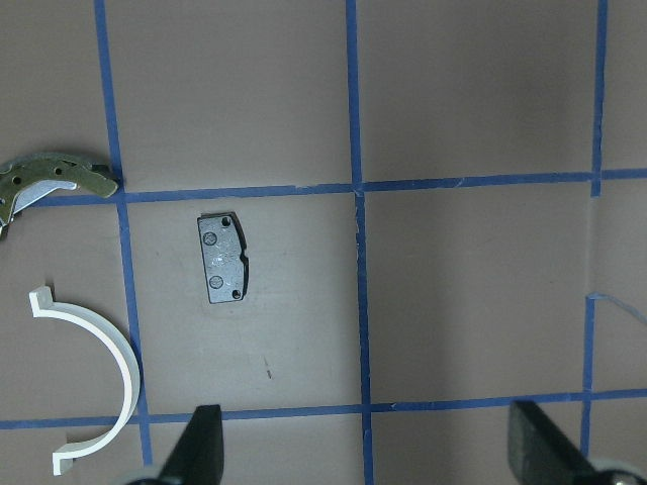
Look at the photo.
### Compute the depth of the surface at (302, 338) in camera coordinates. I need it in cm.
Roughly 49.7 cm from the viewpoint.

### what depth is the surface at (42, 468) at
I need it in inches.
The surface at (42, 468) sits about 20.3 in away.

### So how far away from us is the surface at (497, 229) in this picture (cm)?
That's 48.3 cm.

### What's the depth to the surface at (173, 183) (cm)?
Maybe 47.2 cm.

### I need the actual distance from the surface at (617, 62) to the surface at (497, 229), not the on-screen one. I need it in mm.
Roughly 199 mm in a straight line.

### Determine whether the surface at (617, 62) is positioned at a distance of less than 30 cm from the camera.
Nope.

